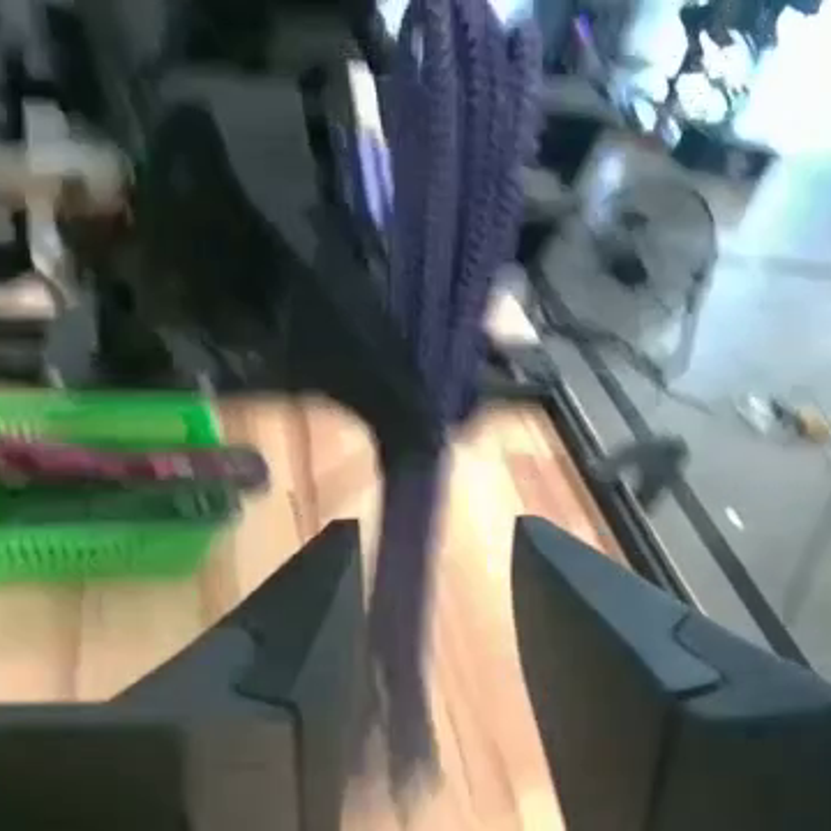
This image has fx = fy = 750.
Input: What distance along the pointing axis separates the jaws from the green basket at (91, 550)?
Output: 271 mm
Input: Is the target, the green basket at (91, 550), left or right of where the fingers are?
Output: Left
